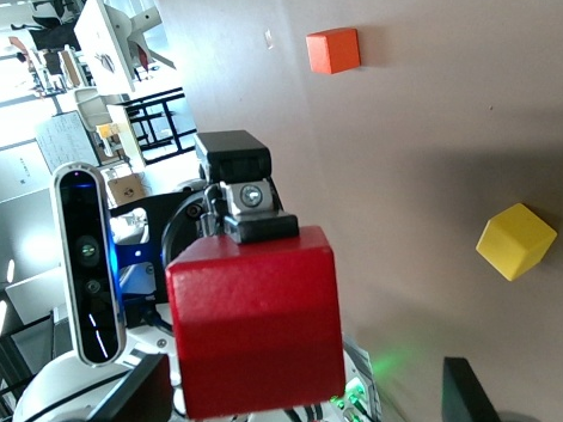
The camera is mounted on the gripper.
> With 45 centimetres more along my pointing direction, would I still be short of the yellow cube at 515,239? (yes/no)
no
> fingers -> the red block at 256,307: lateral, vertical, depth? Tell me briefly.
1.5 centimetres to the left, 3.0 centimetres up and 2.3 centimetres back.
> How far do the fingertips need to slide left or right to match up with the yellow cube at 515,239? Tell me briefly.
Just about 17.3 centimetres to the right.
